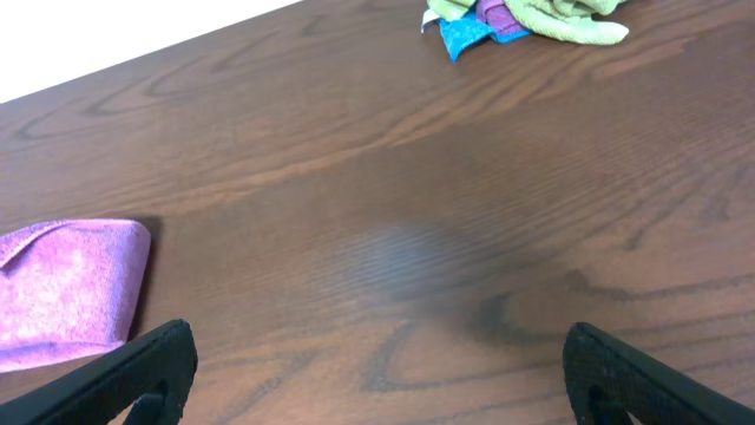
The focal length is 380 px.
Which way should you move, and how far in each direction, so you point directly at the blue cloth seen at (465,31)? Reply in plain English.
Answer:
Translate 10.3cm to the right and 7.7cm up.
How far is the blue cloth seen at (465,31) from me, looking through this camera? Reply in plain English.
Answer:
The depth is 44.4cm.
